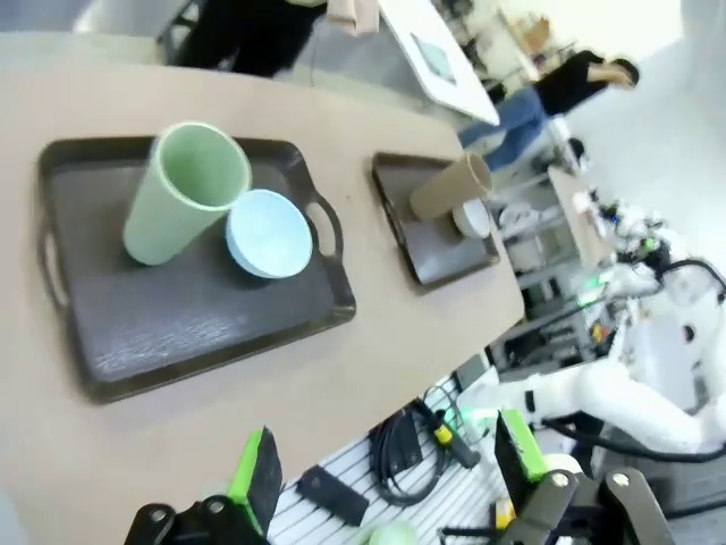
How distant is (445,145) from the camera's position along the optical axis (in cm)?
104.5

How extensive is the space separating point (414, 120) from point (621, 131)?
13.236ft

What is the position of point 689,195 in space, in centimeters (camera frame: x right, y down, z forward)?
(355.3, -89.5, 340.7)

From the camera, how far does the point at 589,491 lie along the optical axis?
85mm

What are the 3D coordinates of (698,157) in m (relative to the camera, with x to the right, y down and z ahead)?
(3.593, -1.293, 3.208)

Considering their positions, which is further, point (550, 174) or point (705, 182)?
point (705, 182)

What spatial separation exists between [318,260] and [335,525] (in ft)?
1.506

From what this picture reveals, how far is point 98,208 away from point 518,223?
7.326 ft

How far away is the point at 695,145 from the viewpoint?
3186mm

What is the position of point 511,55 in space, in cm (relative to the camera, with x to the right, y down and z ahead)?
(141.8, -212.4, 335.4)

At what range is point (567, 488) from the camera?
0.275 ft

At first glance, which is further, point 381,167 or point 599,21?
point 599,21

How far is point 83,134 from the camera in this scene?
1.283ft

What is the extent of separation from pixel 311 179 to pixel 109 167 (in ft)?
0.978

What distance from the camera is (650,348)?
1939 mm

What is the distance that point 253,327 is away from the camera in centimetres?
48.7

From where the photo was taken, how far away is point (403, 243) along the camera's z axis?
0.748 meters

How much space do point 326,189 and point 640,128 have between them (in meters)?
4.470

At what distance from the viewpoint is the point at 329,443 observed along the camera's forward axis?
1.695 ft

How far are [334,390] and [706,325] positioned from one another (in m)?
4.717

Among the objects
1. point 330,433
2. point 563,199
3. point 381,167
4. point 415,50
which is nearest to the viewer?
point 330,433

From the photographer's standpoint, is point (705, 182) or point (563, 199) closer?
point (563, 199)

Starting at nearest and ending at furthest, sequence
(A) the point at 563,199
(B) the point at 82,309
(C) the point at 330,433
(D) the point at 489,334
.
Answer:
1. (B) the point at 82,309
2. (C) the point at 330,433
3. (D) the point at 489,334
4. (A) the point at 563,199
